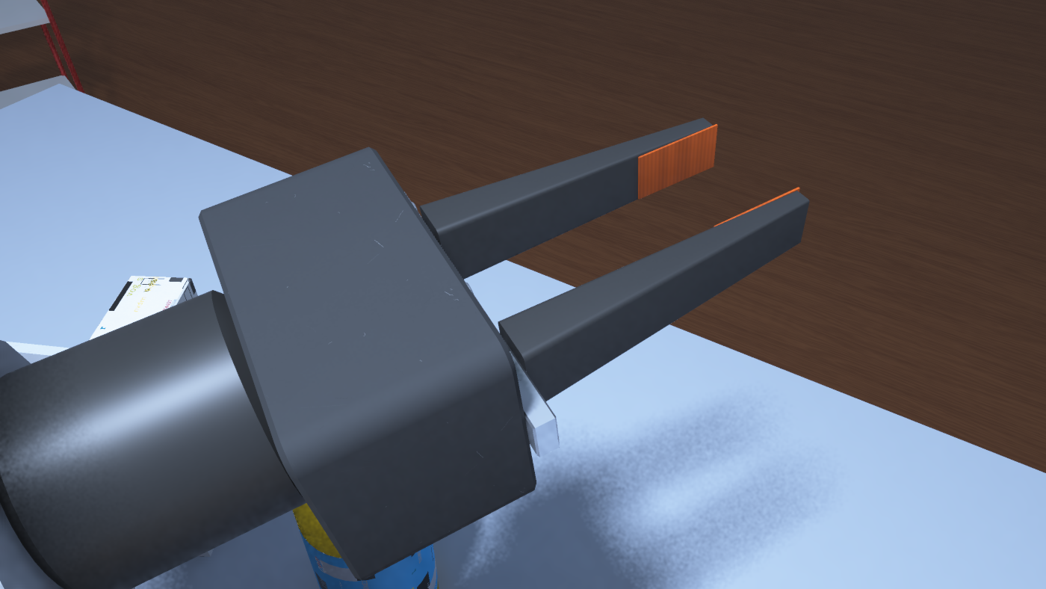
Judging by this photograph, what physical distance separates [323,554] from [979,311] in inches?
62.33

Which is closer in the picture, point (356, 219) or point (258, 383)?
point (258, 383)

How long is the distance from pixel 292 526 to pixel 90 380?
38.6 centimetres

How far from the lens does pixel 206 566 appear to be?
494 millimetres

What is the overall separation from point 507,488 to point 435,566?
0.301m

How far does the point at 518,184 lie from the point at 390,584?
0.273m

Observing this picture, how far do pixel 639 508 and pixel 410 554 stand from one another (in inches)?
14.59

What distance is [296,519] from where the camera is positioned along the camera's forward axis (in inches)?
15.02

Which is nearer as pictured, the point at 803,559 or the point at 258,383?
the point at 258,383

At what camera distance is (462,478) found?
0.567ft

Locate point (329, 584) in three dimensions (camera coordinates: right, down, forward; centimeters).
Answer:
(-10.3, 15.5, 40.9)

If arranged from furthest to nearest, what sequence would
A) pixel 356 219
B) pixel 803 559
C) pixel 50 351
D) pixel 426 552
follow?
pixel 803 559
pixel 50 351
pixel 426 552
pixel 356 219

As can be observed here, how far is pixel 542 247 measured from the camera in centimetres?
172.6

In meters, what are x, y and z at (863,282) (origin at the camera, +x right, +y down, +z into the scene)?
(0.727, -0.025, 1.642)

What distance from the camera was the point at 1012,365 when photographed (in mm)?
1465

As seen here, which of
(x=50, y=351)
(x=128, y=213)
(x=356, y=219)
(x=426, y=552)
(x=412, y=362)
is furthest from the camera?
(x=128, y=213)

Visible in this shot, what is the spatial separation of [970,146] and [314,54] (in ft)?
6.357

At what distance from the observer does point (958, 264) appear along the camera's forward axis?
1690 mm

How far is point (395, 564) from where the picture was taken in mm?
399

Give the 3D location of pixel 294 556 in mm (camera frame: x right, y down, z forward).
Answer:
(-149, 170, 500)

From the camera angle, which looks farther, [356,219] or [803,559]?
[803,559]

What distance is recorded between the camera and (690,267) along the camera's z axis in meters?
0.192

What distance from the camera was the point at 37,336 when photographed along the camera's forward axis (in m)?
0.647
